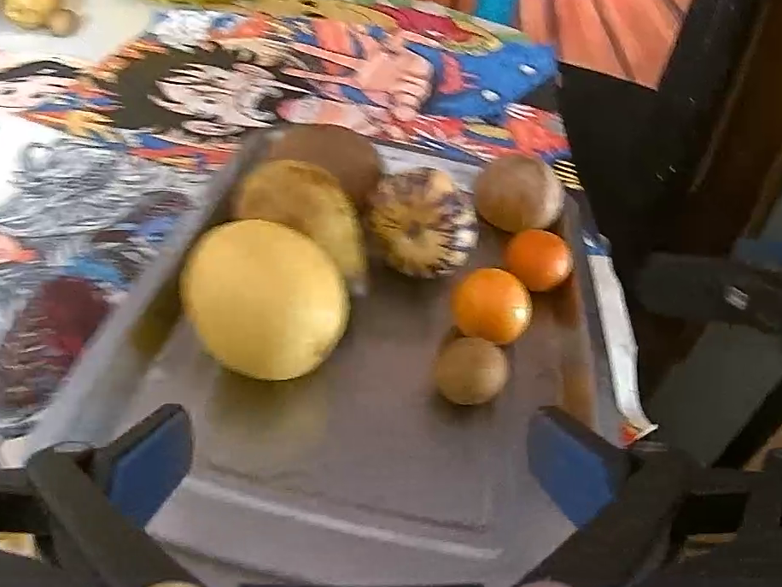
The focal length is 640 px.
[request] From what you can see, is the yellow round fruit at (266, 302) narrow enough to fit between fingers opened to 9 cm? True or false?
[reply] True
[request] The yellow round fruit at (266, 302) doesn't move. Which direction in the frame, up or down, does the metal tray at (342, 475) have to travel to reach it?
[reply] Up
